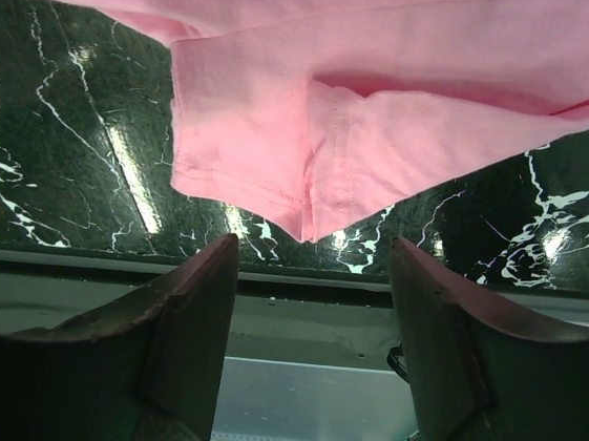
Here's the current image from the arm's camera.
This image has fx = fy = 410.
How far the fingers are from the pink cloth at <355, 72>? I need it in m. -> 0.071
